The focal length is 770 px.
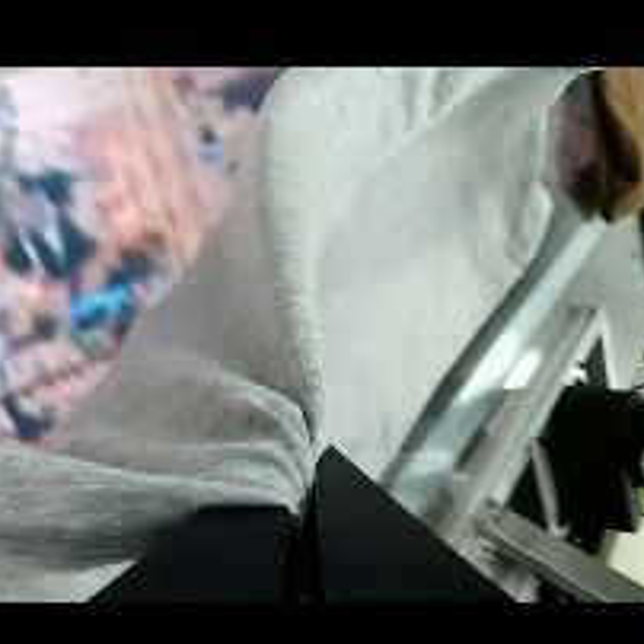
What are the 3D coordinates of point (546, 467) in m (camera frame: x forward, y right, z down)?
(0.745, 0.218, 0.141)

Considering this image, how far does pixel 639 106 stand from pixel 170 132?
67.3 centimetres

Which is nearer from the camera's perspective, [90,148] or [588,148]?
[90,148]

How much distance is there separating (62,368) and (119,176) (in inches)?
3.74

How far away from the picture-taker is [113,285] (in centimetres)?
36.7

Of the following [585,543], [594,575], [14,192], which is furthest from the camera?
[585,543]

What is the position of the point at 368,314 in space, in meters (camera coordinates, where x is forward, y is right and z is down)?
(0.535, 0.032, -0.005)

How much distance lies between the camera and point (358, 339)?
1.736 ft

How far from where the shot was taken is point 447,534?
0.633m

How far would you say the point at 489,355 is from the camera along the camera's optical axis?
68.6 centimetres

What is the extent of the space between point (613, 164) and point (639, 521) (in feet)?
1.287

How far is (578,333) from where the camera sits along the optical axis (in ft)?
2.767

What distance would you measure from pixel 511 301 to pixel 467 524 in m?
0.216

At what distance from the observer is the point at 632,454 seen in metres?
0.711

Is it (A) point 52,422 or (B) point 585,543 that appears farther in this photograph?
(B) point 585,543

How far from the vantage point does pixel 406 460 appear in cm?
58.1

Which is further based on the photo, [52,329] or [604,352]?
[604,352]

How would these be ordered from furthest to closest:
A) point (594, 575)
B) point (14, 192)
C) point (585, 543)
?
point (585, 543) → point (594, 575) → point (14, 192)

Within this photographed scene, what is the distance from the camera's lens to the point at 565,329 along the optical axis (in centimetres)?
84.0

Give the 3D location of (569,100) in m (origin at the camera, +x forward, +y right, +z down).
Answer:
(0.812, 0.257, -0.231)

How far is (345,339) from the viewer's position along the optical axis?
1.702 ft

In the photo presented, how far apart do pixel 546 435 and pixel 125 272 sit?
1.652 ft

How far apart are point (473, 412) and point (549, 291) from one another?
195mm
